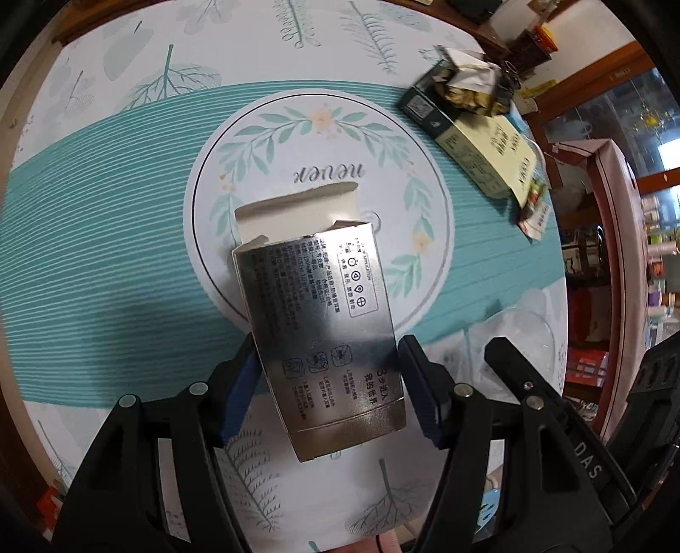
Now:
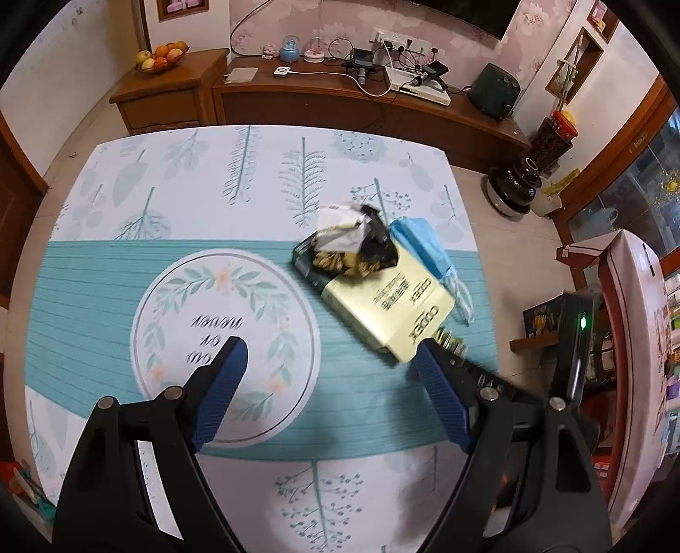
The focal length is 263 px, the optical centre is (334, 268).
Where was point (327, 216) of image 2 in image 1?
[457, 55]
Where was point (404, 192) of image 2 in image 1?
hidden
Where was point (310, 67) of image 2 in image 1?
out of view
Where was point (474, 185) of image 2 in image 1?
hidden
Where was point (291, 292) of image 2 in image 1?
[407, 134]
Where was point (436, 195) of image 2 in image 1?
hidden
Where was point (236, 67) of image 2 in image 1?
out of view
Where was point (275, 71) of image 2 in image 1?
out of view
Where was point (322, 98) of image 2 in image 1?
out of view
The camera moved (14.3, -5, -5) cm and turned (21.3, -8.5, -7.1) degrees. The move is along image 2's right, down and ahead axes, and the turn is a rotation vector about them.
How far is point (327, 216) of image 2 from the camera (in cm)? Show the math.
In image 1: (457, 55)
Lens distortion: too large to triangulate
Depth by eye ≈ 22.0 cm
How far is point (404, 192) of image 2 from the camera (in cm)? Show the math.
In image 1: hidden, so can't triangulate
Depth by eye ≈ 34.3 cm
